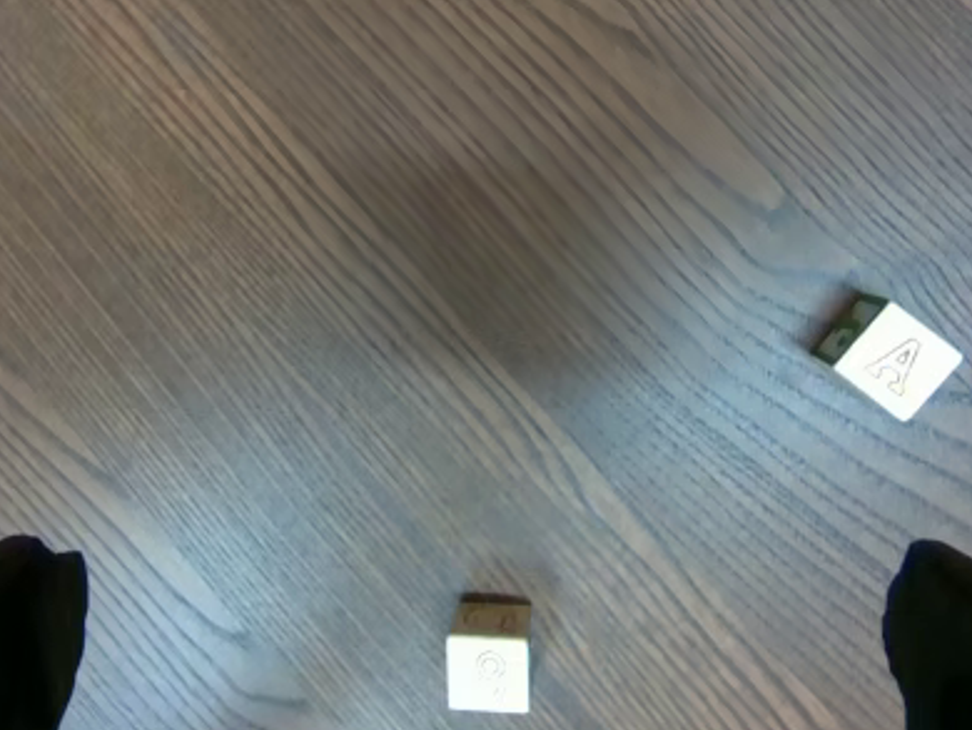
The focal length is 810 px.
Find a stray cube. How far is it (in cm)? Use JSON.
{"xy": [487, 644], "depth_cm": 30.1}
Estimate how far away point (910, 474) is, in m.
0.299
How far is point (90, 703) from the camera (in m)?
0.363
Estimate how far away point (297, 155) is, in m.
0.324
